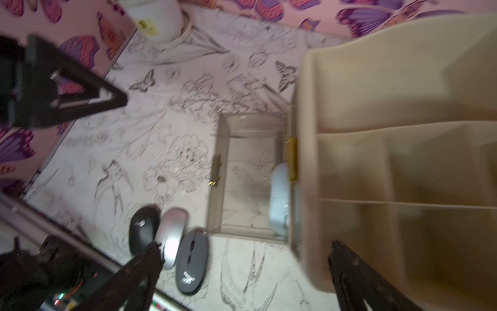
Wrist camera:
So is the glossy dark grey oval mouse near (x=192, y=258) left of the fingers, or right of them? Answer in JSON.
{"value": "left"}
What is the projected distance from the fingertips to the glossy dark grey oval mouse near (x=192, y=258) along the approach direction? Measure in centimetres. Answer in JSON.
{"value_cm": 15.8}
